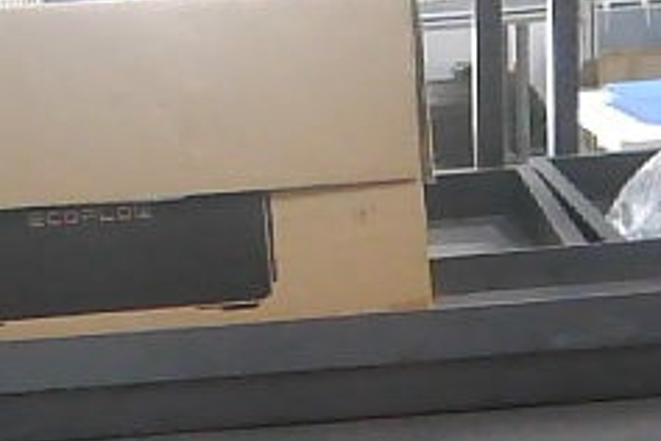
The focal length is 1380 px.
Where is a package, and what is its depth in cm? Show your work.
Position in the image: (174, 160)
Opposite edges: (55, 7), (78, 333)
Span in the image = √((78 - 55)² + (333 - 7)²) = 327 px
Physical span ≈ 21.9 cm
Distance from the camera = focal length · physical span / span in the image = 1380 · 21.9 / 327 = 92.4 cm
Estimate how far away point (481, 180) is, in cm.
181.8
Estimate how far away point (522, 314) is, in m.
0.960
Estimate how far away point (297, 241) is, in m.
0.966
